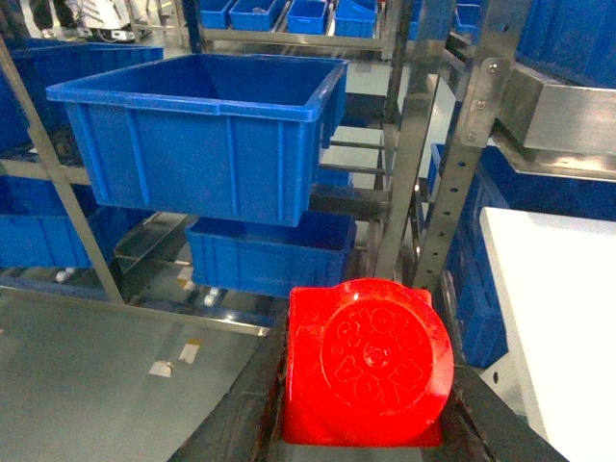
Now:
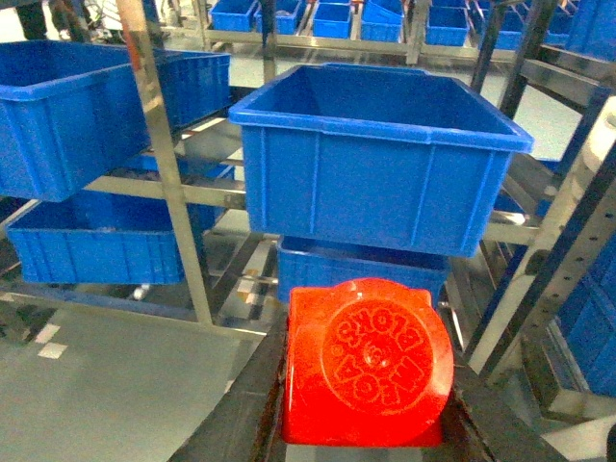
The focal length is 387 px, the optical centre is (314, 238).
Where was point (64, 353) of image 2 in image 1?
[1, 336]
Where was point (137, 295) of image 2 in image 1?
[59, 277]
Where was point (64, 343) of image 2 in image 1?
[1, 326]
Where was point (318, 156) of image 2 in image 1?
[132, 129]
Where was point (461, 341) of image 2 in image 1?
hidden
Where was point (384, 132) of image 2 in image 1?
[179, 104]
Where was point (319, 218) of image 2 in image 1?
[151, 190]
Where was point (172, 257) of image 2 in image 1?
hidden
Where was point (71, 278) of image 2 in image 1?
out of view
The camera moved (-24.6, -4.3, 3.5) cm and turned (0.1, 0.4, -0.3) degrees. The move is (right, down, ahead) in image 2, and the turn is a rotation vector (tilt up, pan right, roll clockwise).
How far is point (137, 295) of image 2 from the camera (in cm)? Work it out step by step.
Same point in image 1: (59, 277)
Lens distortion: small
Corrected for the turn = (59, 277) rotated by (-0.1, -0.4, 0.3) degrees = (55, 277)
Shift in x = 55 - 137 = -82 px
Pixels from centre = 55 - 314 = -259 px
Depth = (focal length · move right - pixels from centre · move ahead) / shift = (387 · (-24.6) - (-259) · 3.5) / (-82) = (-9520.2 - (-906.5)) / (-82) = -8613.7 / (-82) = 105.0 cm
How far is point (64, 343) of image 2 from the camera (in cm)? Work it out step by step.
Same point in image 1: (1, 326)
Lens distortion: small
Corrected for the turn = (1, 326) rotated by (-0.1, -0.4, 0.3) degrees = (-4, 326)
Shift in x = -4 - 64 = -68 px
Pixels from centre = -4 - 314 = -318 px
Depth = (focal length · move right - pixels from centre · move ahead) / shift = (387 · (-24.6) - (-318) · 3.5) / (-68) = (-9520.2 - (-1113)) / (-68) = -8407.2 / (-68) = 123.6 cm
